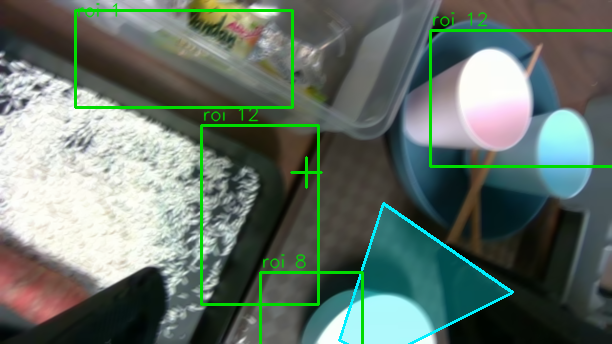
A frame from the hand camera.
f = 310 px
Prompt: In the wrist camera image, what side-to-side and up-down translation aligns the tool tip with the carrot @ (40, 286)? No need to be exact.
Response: left: 16 cm / down: 7 cm

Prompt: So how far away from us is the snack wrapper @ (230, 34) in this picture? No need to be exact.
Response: 24 cm

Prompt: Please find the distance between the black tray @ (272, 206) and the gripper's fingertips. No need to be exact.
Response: 16 cm

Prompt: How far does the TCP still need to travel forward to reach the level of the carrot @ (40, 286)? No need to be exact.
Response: 6 cm

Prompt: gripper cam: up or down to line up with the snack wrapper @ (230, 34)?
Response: up

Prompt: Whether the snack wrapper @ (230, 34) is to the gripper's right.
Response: no

